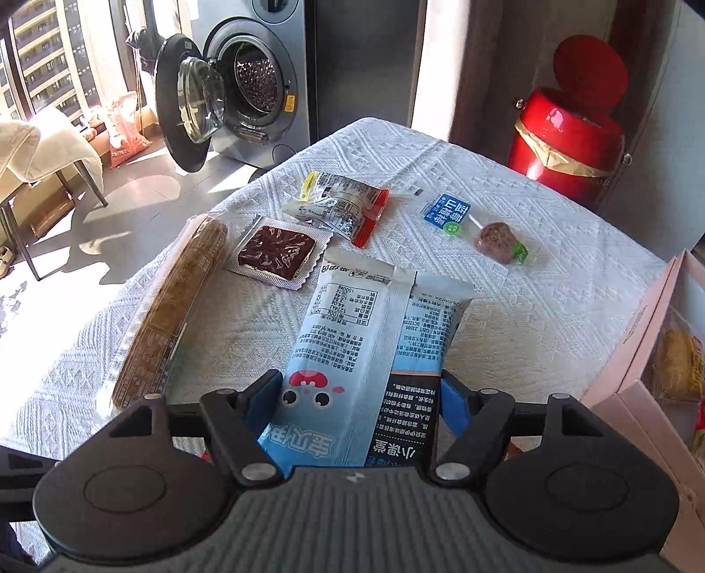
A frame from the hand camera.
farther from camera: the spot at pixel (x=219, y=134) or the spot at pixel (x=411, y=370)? The spot at pixel (x=219, y=134).
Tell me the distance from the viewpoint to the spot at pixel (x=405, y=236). 25.4 centimetres.
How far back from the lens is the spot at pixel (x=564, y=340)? 20.1 centimetres.
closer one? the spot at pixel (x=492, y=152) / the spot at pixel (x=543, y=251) The spot at pixel (x=543, y=251).
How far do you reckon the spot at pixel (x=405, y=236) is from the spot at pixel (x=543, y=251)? 12.5 centimetres.
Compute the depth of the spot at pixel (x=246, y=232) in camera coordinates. 25.3 centimetres.
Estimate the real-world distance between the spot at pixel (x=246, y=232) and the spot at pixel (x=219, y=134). 121.5 centimetres.
